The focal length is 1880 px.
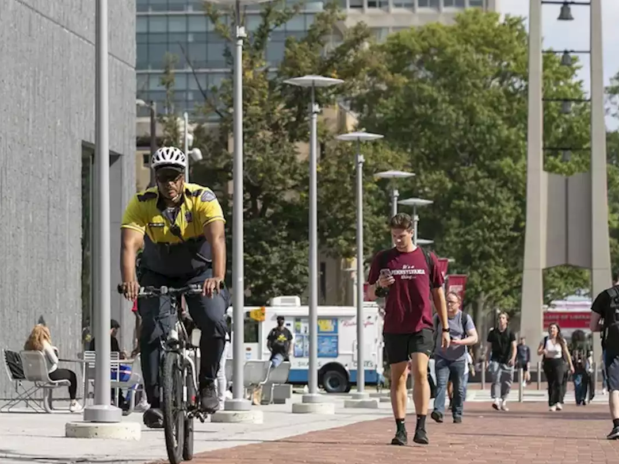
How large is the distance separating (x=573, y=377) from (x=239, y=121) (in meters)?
17.2

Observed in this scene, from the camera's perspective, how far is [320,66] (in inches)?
2514

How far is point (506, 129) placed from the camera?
2797 inches

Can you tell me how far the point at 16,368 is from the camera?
24790 millimetres

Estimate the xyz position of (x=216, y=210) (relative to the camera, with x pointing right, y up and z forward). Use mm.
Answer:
(-567, 133, 11508)

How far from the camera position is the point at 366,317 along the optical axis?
52974mm

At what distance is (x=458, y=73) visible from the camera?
7292cm

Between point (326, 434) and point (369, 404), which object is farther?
point (369, 404)

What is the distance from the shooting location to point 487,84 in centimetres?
7398

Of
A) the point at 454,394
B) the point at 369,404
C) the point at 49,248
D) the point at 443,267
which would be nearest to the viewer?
the point at 454,394

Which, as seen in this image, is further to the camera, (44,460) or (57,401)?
(57,401)

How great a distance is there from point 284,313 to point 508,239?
61.9ft

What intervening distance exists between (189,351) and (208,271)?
54cm

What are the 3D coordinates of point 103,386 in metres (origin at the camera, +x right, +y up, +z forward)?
(-1.83, -1.37, 16.80)

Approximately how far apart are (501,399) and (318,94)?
3231 cm

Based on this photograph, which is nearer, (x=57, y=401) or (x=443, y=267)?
(x=57, y=401)

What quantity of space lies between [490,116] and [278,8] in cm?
1062

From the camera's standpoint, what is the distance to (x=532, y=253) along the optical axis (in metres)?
55.7

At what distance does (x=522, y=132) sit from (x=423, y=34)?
642 cm

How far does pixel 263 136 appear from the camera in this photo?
63180 mm

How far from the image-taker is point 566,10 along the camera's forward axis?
54038 millimetres

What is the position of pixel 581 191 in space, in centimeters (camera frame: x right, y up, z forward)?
(812, 120, 5618)

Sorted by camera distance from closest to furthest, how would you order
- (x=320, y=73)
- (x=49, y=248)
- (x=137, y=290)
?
(x=137, y=290)
(x=49, y=248)
(x=320, y=73)
